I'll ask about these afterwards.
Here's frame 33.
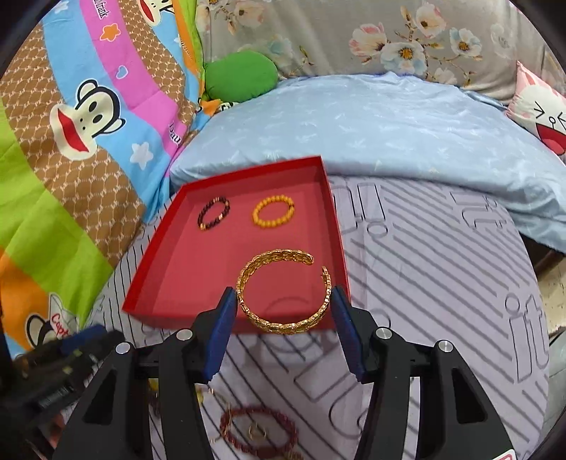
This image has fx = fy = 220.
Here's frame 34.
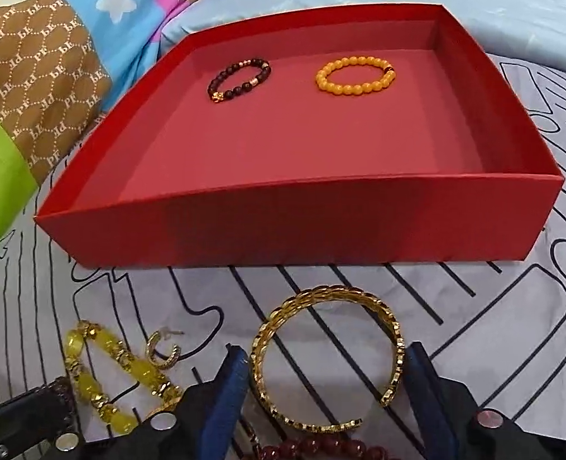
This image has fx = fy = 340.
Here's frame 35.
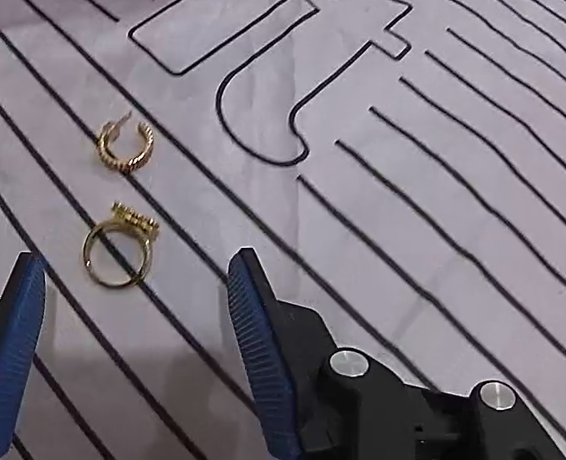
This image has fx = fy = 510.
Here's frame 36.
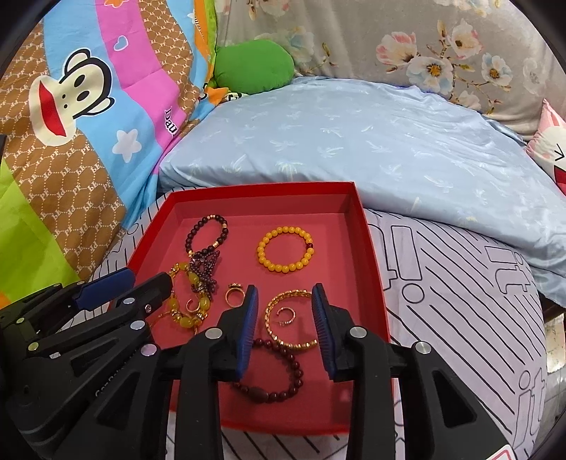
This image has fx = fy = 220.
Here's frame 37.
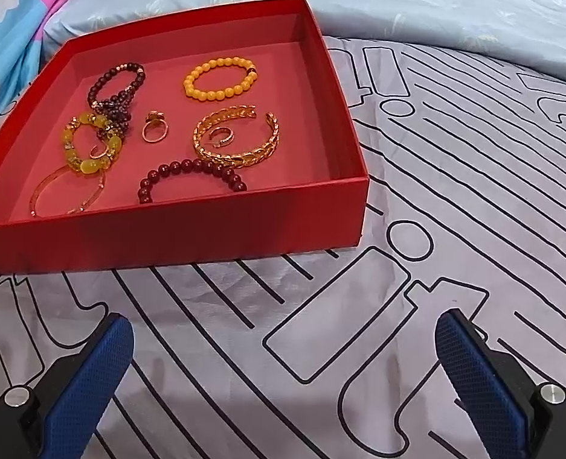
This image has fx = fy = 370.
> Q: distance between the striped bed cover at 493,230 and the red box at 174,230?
~6.7 in
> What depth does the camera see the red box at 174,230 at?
It's roughly 6.5 in from the lens.
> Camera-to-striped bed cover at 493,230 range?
About 7.5 in from the camera.
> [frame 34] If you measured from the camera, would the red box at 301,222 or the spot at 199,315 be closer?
Looks like the red box at 301,222.
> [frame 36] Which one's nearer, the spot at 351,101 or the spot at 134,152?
The spot at 134,152, by the look of it.
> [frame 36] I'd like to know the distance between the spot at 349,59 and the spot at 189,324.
My estimate is 40.8 in.
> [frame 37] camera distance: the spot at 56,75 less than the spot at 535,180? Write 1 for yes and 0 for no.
0
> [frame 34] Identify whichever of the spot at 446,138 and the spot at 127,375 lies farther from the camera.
It would be the spot at 446,138.
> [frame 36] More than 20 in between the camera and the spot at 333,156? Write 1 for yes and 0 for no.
0
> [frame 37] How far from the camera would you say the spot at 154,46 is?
12.4 in or so.
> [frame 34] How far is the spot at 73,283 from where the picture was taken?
It's 7.3 in away.
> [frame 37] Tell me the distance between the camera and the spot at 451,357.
It's 3.9 in away.
